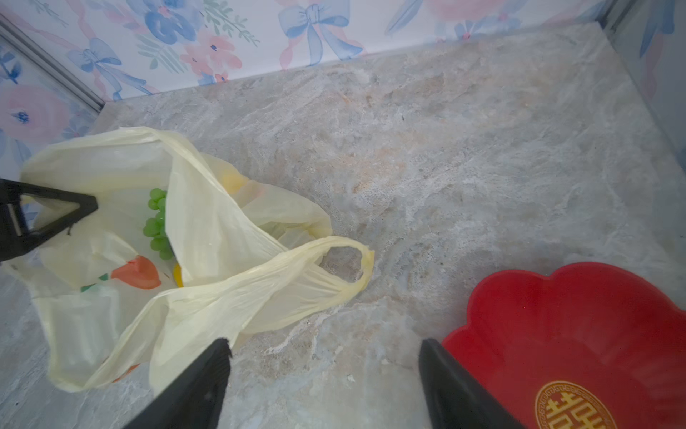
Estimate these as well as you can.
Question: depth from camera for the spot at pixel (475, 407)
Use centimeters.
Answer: 6.2cm

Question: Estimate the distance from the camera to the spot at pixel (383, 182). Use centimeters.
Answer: 36.8cm

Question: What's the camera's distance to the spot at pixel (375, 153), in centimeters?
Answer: 39.3cm

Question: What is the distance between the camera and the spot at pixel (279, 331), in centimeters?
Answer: 31.5cm

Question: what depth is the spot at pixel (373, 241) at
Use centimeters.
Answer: 33.4cm

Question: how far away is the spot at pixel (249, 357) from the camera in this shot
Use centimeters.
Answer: 31.1cm

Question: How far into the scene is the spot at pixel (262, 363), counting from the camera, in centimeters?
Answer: 30.4cm

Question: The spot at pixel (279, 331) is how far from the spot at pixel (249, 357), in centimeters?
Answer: 4.7cm

